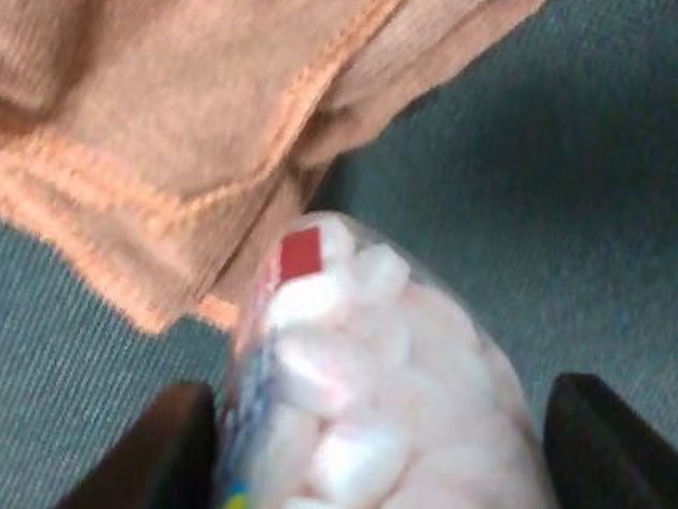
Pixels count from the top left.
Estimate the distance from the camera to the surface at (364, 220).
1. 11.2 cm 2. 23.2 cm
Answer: 2
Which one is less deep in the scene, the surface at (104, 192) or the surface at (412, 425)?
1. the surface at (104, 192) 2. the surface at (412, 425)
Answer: 2
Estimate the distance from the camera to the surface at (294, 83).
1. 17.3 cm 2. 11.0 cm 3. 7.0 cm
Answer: 1
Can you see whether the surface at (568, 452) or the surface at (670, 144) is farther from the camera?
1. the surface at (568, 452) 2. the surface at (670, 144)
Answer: 2
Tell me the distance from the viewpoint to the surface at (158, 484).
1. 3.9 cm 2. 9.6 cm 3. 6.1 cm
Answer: 2
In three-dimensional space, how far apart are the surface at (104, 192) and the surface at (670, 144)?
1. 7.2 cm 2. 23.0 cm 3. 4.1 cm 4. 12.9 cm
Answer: 4
